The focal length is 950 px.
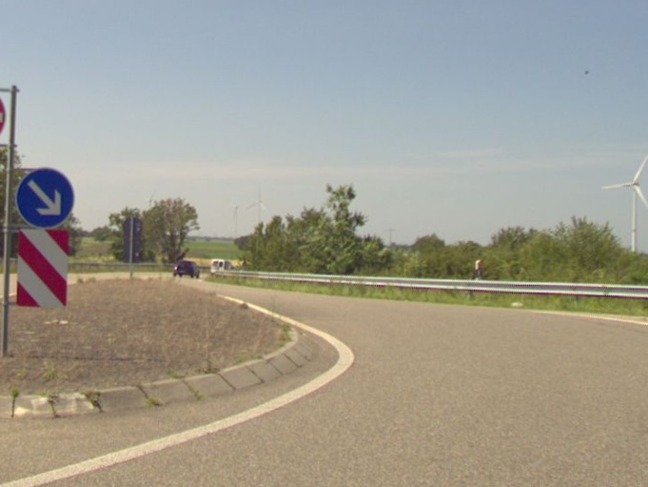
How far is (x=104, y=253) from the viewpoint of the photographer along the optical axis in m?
9.19

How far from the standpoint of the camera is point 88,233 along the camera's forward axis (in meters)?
9.15

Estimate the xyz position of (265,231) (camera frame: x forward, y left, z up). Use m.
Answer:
(65.22, 3.99, 0.81)

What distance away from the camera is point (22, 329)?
11553 mm

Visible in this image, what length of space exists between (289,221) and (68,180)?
184 ft

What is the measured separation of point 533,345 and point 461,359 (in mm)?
1667

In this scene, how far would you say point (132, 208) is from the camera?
8906 mm

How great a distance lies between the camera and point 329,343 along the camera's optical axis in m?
12.3

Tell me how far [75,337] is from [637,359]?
6.20 metres

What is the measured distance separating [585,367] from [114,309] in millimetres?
6865

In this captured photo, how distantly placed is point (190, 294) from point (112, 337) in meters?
7.63

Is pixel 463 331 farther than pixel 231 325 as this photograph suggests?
Yes

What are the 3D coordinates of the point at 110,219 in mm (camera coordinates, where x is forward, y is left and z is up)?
(8903, 2015, 211)

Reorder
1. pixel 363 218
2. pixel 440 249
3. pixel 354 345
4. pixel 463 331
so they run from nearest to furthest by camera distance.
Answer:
1. pixel 354 345
2. pixel 463 331
3. pixel 440 249
4. pixel 363 218

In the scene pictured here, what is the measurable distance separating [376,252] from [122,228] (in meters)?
39.9

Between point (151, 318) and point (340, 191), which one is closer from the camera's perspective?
point (151, 318)

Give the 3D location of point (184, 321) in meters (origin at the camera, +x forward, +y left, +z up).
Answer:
(12.83, 1.89, -1.03)

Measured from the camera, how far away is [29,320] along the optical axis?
41.7 ft

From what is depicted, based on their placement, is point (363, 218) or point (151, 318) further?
point (363, 218)

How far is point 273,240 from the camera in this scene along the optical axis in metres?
66.2

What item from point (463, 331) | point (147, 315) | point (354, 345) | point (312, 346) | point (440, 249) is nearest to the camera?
point (312, 346)

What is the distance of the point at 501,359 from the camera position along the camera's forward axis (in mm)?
11319

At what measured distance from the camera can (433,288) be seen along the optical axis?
3136cm
